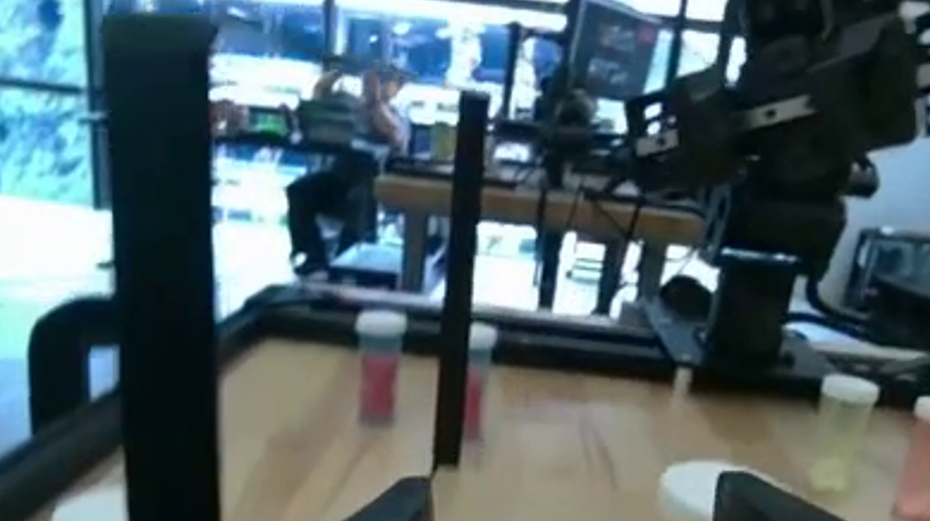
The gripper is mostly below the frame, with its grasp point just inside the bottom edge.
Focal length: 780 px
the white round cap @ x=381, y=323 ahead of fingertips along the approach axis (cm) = 31.0
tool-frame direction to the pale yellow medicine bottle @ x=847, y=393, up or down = down
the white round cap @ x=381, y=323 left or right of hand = left
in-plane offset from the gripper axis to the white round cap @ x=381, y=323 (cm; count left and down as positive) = [7.7, 6.2]
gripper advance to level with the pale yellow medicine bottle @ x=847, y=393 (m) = 0.269
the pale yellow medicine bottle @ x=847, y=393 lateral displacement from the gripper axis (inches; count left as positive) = -6.4
